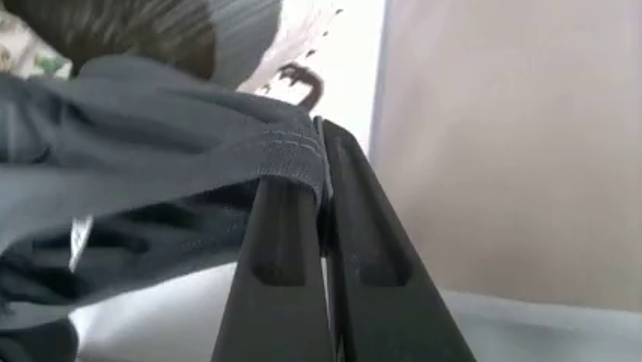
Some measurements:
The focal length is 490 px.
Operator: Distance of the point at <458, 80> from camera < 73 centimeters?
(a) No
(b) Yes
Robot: (a) No
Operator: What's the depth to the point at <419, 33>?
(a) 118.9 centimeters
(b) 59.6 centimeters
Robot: (a) 118.9 centimeters
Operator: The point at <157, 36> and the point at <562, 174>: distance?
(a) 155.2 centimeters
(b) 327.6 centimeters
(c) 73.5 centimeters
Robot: (c) 73.5 centimeters
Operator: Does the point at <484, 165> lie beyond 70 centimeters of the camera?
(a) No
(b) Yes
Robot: (b) Yes
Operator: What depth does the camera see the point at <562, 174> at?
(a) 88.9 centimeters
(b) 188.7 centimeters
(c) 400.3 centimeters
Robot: (a) 88.9 centimeters
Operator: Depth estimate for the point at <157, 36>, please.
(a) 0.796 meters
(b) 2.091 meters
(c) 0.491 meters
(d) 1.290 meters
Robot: (a) 0.796 meters
